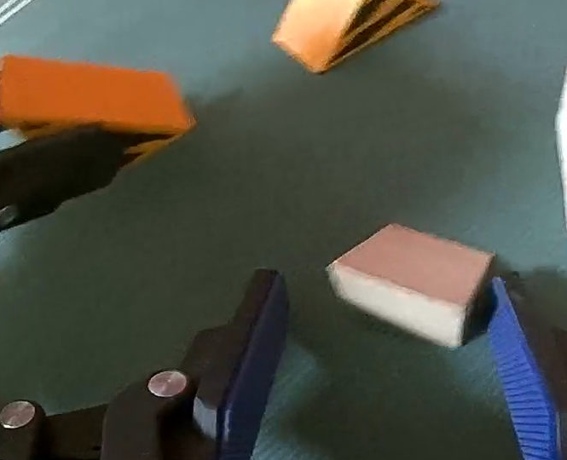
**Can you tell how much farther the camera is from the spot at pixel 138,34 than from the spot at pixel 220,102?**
4 cm more distance.

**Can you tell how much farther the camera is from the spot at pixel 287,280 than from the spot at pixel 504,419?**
3 cm more distance.

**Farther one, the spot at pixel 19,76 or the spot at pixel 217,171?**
The spot at pixel 217,171 is farther.

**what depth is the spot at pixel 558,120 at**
Somewhere near 14 cm.

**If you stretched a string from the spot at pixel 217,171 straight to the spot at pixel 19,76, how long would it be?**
Roughly 7 cm.

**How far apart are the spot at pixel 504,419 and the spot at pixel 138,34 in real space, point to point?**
The distance is about 20 cm.

